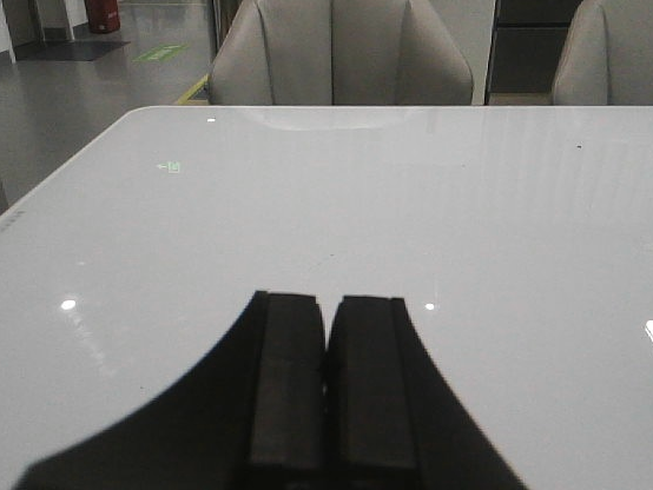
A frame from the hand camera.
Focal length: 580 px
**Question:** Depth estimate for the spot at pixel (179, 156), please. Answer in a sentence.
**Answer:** The distance between the lens and the spot at pixel (179, 156) is 0.699 meters.

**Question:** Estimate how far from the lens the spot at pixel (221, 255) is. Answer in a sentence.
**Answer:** The camera is separated from the spot at pixel (221, 255) by 0.490 meters.

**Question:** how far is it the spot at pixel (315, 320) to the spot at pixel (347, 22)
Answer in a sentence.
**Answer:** The distance of the spot at pixel (315, 320) from the spot at pixel (347, 22) is about 1.087 meters.

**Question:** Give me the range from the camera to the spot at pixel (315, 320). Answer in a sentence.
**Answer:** The distance between the camera and the spot at pixel (315, 320) comes out to 0.106 meters.

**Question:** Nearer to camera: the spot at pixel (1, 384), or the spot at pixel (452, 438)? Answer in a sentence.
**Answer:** Of the spot at pixel (452, 438) and the spot at pixel (1, 384), the one nearer the lens is the spot at pixel (452, 438).

